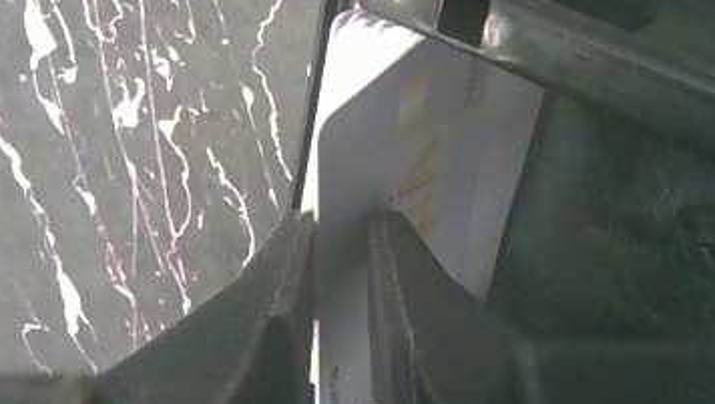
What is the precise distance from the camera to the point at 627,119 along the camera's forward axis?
11.0cm

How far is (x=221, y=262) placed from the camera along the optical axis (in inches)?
11.24

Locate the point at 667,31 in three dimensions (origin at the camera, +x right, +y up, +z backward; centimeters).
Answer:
(4.9, 2.7, -13.5)

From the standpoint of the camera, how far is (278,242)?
12.5cm

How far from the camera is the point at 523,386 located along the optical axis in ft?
0.129

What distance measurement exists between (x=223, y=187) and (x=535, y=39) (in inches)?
6.82

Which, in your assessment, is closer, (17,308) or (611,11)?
(611,11)

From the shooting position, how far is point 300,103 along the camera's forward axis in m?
0.242

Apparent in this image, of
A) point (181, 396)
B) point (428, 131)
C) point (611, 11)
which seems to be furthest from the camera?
point (428, 131)

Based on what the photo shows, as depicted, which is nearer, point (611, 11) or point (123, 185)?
point (611, 11)

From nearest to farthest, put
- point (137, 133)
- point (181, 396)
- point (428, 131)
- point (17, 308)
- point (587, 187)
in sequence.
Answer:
point (181, 396)
point (428, 131)
point (587, 187)
point (137, 133)
point (17, 308)

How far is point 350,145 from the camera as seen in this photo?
0.458ft

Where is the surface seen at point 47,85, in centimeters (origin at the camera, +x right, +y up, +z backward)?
(-11.1, 4.2, -30.7)

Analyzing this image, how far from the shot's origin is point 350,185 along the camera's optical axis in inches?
5.67

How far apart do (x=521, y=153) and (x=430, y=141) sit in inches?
1.89

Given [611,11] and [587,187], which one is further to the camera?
[587,187]

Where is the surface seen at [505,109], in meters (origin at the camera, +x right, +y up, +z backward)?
(0.031, 0.020, -0.184)

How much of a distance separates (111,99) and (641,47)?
0.716 ft

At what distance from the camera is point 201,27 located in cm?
25.4

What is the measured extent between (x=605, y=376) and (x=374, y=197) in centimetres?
11.8

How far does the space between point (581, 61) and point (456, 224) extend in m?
0.082

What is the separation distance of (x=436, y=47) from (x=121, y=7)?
0.512 ft

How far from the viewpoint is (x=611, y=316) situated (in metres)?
0.209
